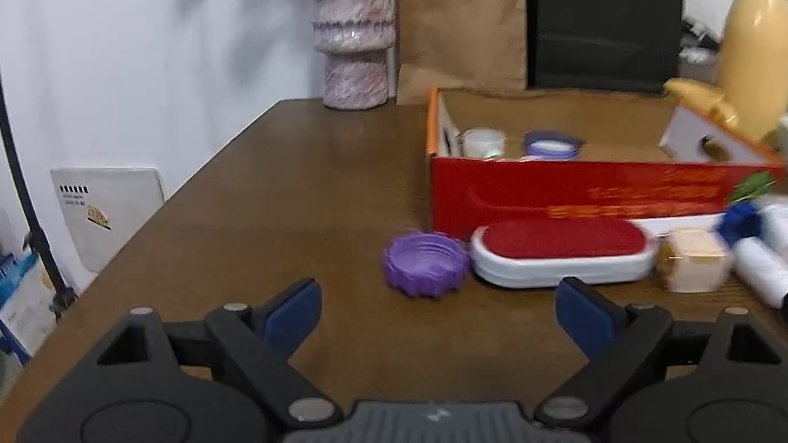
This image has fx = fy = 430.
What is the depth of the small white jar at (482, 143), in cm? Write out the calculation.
Physical size ~ 4.7 cm
Endpoints: (462, 143), (505, 143)
Apparent size = 505 - 462 = 43 px
Distance = focal length * physical size / apparent size = 430 * 4.7 / 43 = 47.0 cm
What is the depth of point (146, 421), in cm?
4.6
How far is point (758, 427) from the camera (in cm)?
4.4
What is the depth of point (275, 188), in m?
0.411
